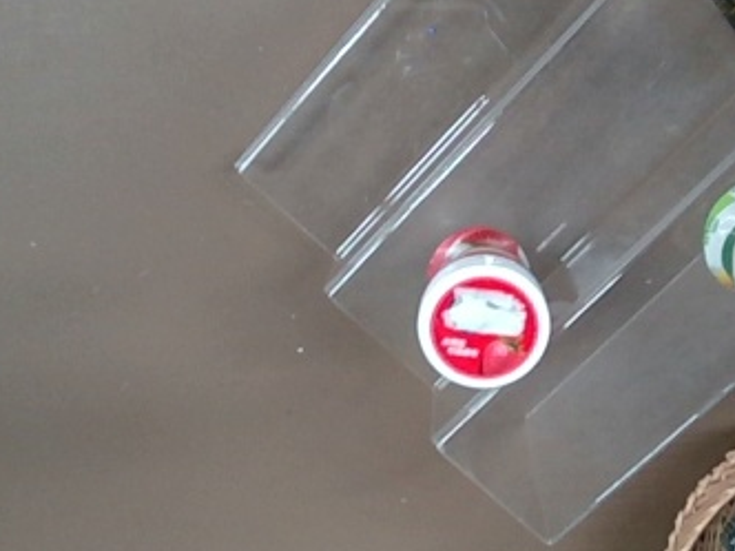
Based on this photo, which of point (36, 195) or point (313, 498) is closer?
point (36, 195)

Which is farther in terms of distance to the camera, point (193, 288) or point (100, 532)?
point (100, 532)

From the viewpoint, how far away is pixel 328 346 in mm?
542

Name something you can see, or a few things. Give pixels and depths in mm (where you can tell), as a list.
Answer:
- clear stepped rack (614, 242)
- red bottle (483, 308): 347 mm

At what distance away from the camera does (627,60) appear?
1.561ft

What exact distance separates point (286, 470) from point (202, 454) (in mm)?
57

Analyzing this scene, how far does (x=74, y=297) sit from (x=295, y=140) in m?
0.174

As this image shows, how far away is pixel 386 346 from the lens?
537 millimetres

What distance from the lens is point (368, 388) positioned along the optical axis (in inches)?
21.53

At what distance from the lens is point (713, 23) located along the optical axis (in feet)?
1.525

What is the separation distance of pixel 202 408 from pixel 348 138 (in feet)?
0.657

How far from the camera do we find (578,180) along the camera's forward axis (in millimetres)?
496

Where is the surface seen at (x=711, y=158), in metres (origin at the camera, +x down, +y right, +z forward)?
(-0.068, 0.200, 0.483)

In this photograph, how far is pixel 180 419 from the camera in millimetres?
567

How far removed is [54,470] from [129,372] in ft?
0.306

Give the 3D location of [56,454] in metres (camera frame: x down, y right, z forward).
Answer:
(0.121, -0.207, 0.583)

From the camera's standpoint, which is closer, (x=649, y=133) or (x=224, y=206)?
(x=649, y=133)

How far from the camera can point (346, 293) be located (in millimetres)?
530
